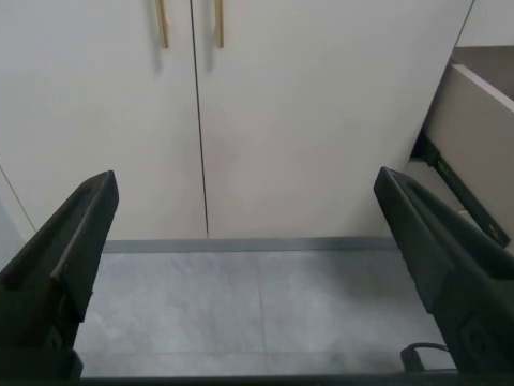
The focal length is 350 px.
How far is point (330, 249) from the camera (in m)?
0.985
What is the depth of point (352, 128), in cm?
66.0
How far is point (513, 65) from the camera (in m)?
0.587
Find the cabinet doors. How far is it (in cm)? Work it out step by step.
Position in the image: (202, 97)
Endpoints: (200, 119), (423, 119)
Apparent size = 423 - 200 = 223 px
Actual size ≈ 41.9 cm
Distance = focal length × actual size / apparent size = 350 × 41.9 / 223 = 65.8 cm
